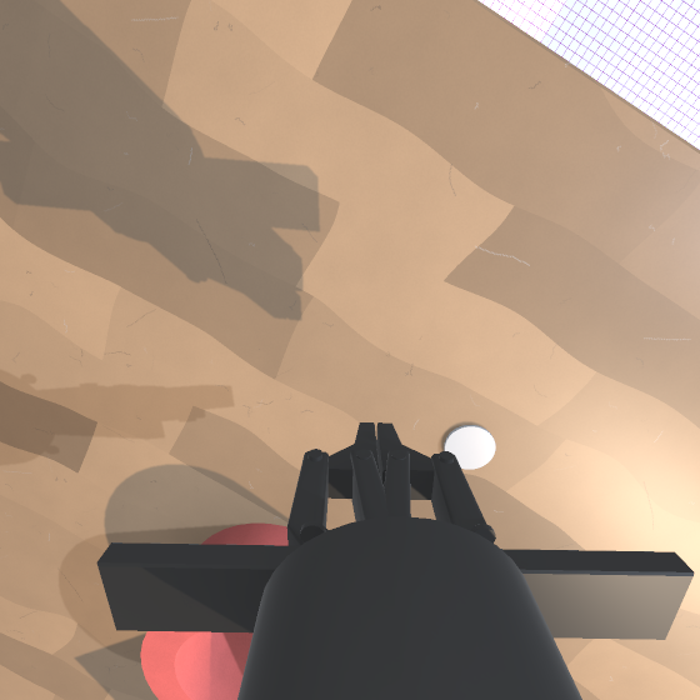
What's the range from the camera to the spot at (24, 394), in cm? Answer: ~20.9 centimetres
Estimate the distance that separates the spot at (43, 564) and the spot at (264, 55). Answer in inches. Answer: ~12.9 inches
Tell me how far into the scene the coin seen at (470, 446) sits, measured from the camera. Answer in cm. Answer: ~19.0 centimetres
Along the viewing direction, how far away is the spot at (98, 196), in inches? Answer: ~6.8 inches
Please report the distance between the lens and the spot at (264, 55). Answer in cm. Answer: ~14.8 centimetres
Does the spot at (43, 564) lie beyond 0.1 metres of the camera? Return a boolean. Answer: true
